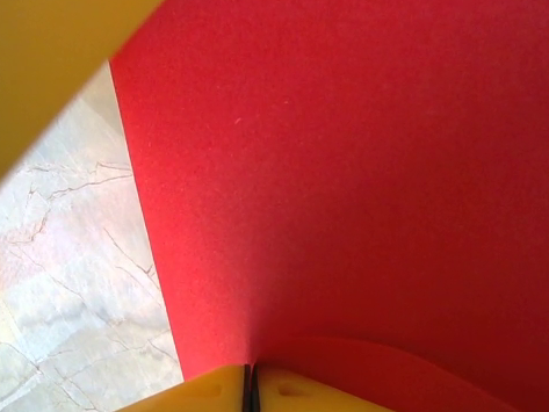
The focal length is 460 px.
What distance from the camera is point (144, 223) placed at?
0.323 ft

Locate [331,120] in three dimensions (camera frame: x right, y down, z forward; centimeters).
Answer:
(0.8, -1.2, 6.4)

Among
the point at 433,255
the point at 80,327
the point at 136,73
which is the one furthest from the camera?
the point at 80,327

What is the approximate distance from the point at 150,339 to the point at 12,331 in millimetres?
104

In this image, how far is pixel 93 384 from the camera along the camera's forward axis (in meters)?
0.147

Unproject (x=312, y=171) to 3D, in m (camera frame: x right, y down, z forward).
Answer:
(0.006, -0.005, 0.069)

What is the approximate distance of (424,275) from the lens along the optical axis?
6.4cm

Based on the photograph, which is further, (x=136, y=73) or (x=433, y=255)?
(x=136, y=73)

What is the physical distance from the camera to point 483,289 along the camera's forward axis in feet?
0.196

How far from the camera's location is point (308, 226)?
2.86 inches

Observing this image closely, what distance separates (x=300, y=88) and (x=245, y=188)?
2.0cm

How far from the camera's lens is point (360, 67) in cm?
5.9

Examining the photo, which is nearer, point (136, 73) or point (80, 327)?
point (136, 73)

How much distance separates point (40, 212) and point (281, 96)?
0.093m

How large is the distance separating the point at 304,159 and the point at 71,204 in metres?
0.074

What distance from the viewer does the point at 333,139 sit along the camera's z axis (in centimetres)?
6.5

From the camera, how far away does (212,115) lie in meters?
0.076

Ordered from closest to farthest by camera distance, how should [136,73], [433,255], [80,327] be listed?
1. [433,255]
2. [136,73]
3. [80,327]

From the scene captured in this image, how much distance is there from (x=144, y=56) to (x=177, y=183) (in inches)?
0.94

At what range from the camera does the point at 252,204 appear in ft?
0.255

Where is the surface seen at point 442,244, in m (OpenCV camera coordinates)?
(0.022, 0.005, 0.061)

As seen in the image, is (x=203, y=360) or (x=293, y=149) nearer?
(x=293, y=149)

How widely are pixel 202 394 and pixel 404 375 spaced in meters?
0.033
